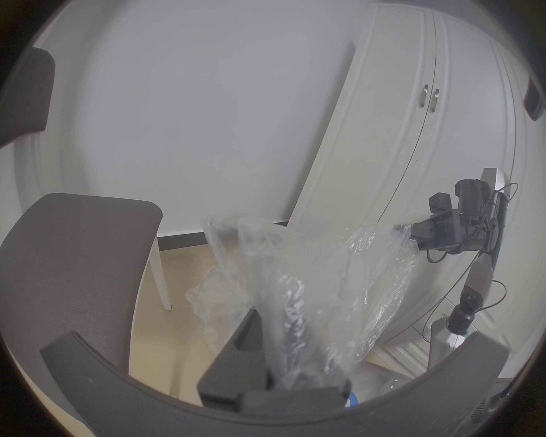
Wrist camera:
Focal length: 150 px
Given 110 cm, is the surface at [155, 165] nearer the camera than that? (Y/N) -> Y
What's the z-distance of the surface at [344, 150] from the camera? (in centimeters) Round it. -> 58 cm
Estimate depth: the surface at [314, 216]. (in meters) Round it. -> 0.73 m
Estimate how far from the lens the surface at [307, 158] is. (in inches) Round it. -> 38 in
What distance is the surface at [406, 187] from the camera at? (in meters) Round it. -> 0.41 m
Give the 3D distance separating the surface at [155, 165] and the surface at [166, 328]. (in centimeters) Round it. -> 61 cm
